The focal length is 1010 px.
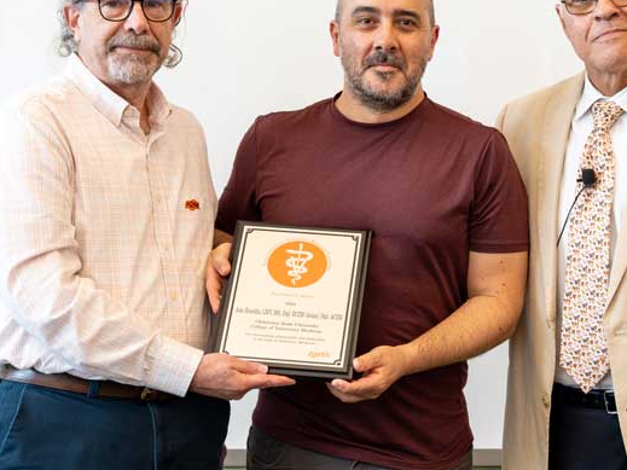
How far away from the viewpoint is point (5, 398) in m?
2.06

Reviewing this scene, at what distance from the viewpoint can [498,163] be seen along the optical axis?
7.46ft

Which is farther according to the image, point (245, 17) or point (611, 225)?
point (245, 17)

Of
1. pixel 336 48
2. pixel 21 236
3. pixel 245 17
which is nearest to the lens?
pixel 21 236

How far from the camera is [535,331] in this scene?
2.24 m

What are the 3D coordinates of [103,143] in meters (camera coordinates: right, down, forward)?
(-0.43, -0.19, 2.12)

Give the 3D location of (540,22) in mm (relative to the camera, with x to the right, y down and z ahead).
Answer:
(664, -622, 2927)

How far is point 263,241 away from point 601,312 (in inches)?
29.3

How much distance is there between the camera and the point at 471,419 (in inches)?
119

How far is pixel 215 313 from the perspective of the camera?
2149mm

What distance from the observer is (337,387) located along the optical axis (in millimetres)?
2053

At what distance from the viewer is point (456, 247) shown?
2266 millimetres

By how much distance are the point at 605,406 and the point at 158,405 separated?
3.13ft

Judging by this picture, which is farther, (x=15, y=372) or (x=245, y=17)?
(x=245, y=17)

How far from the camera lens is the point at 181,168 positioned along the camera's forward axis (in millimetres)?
2255

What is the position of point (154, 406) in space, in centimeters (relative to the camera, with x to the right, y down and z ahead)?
(-33, 35, 210)

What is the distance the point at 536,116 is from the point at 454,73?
620 mm

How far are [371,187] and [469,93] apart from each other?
0.82 m

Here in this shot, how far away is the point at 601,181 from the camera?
2164 mm

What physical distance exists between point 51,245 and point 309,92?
3.93ft

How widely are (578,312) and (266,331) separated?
26.6 inches

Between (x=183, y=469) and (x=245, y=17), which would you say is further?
(x=245, y=17)

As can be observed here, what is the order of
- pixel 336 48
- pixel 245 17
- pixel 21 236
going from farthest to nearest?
1. pixel 245 17
2. pixel 336 48
3. pixel 21 236
